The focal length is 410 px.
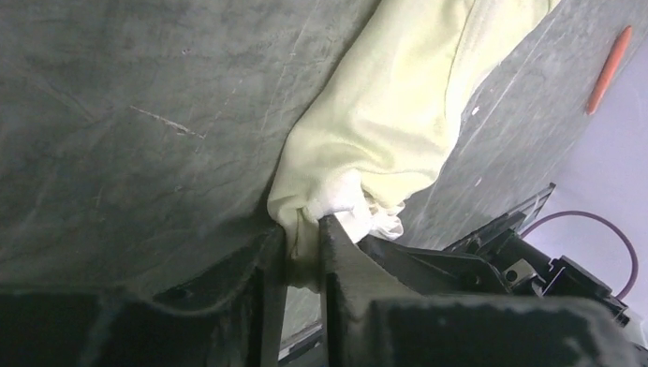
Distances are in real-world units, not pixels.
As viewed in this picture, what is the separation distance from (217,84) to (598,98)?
0.535m

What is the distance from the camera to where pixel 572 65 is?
34.4 cm

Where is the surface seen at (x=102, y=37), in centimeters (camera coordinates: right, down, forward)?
(-4.1, -2.7, 7.3)

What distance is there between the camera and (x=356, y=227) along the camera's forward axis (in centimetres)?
14.5

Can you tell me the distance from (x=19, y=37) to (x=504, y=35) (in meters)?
0.161

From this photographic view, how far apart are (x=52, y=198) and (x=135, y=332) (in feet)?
0.215

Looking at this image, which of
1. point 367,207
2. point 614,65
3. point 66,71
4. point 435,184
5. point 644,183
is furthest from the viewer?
point 644,183

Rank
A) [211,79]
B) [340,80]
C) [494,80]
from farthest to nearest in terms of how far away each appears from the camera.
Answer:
[494,80]
[340,80]
[211,79]

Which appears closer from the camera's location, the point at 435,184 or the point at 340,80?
the point at 340,80

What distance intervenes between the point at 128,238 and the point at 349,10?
0.285 ft

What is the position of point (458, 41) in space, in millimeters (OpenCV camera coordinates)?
(49, -52, 146)

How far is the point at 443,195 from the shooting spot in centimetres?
27.7

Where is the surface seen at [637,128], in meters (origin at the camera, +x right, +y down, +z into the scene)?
(0.488, -0.086, 0.630)

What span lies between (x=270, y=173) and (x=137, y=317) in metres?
0.098

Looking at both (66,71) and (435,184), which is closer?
(66,71)

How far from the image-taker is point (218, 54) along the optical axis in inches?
3.63

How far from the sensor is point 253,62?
101mm

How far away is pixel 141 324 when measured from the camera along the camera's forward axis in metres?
0.034

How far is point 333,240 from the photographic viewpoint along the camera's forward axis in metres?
0.111

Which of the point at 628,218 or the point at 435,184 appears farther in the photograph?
the point at 628,218

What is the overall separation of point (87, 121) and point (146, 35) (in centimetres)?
2.1

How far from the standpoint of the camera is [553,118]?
0.404 m

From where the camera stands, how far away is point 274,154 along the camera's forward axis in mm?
127
